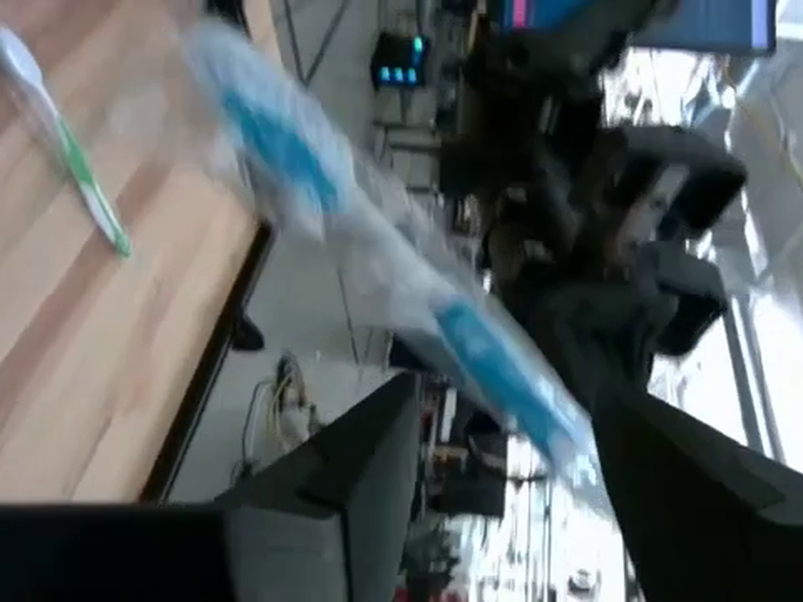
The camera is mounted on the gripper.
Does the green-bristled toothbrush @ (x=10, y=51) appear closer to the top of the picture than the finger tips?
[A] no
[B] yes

[B]

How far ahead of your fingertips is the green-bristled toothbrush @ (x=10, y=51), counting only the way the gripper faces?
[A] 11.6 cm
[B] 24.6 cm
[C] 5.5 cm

[B]

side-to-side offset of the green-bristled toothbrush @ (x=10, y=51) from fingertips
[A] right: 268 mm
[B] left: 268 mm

[B]

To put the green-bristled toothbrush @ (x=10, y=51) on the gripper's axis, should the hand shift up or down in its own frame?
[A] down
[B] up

[B]

